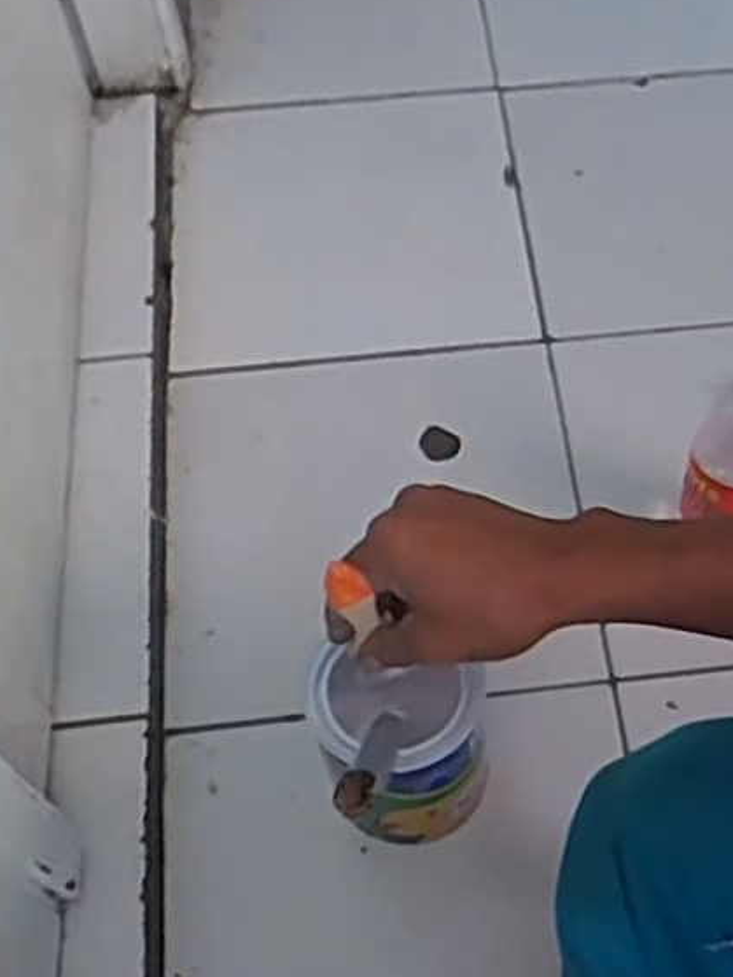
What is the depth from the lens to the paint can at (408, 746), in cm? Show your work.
Edge pixels: (397, 669), (397, 844)
True span across the line of sight ≈ 10.4 cm
Span in pixels = 844 - 669 = 175 px
Focal length ≈ 1160 px
Distance = focal length * true span / span in pixels = 1160 * 10.4 / 175 = 68.9 cm
